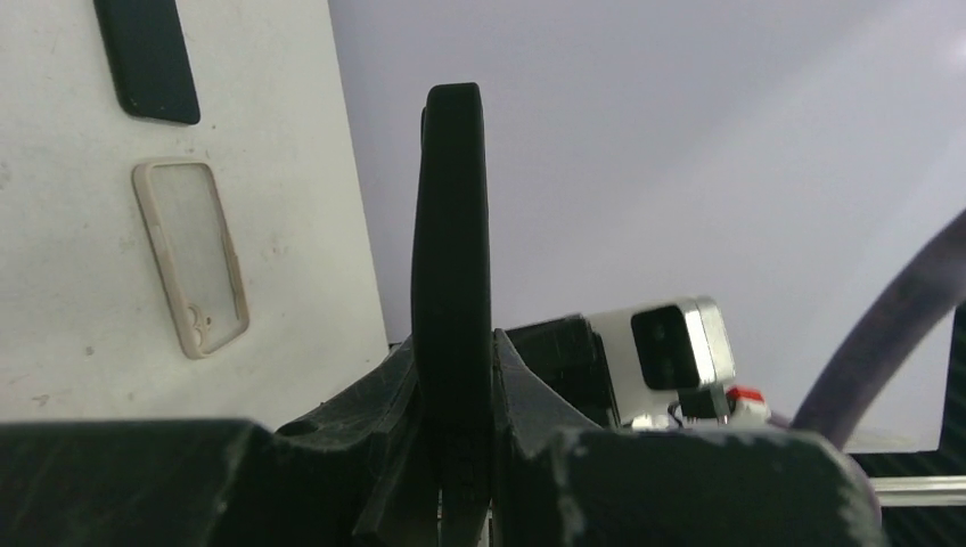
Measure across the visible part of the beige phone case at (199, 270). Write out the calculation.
Physical size ≈ 15.5 cm
Opposite edges: (167, 159), (222, 347)
Size in pixels = sqrt((222 - 167)^2 + (347 - 159)^2) = 196 px
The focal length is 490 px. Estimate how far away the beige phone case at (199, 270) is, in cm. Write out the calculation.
Depth = focal length * physical size / size in pixels = 490 * 15.5 / 196 = 38.8 cm
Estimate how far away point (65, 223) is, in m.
0.29
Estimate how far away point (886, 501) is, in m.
0.75
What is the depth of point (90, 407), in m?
0.29
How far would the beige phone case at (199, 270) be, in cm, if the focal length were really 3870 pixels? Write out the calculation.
Depth = focal length * physical size / size in pixels = 3870 * 15.5 / 196 = 306.0 cm
